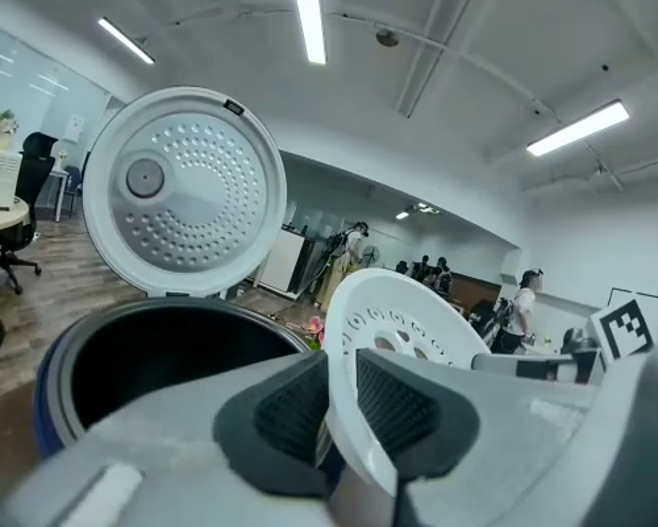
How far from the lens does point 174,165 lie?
0.619ft

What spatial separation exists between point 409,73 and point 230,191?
2.843m

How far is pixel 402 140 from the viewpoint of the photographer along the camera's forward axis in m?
2.602

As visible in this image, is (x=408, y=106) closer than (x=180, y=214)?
No

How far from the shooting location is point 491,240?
11.412ft

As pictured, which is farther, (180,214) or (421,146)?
(421,146)

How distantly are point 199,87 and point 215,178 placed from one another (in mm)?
116

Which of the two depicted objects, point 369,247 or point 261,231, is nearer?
point 261,231

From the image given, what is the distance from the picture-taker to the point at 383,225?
5338 mm

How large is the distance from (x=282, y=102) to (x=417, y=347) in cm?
377.0

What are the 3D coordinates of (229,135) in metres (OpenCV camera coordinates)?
(-0.136, -0.171, 0.223)

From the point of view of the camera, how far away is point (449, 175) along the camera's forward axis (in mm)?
2608

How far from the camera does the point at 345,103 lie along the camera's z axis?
257.0cm

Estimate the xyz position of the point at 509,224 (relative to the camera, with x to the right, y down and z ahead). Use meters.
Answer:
(3.004, -0.611, 2.554)

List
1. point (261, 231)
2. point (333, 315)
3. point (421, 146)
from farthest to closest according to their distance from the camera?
point (421, 146), point (261, 231), point (333, 315)

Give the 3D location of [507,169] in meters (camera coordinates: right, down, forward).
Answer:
(3.035, -1.573, 2.452)

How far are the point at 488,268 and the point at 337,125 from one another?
153.81 inches

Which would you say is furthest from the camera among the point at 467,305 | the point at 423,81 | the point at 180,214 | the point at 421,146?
the point at 467,305

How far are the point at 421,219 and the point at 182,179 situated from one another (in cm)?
581.2

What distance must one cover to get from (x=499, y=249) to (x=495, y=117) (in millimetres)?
2483

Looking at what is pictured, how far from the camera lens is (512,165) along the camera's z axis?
232.1 cm

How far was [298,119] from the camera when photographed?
8.798 feet

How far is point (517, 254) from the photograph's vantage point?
2561 millimetres
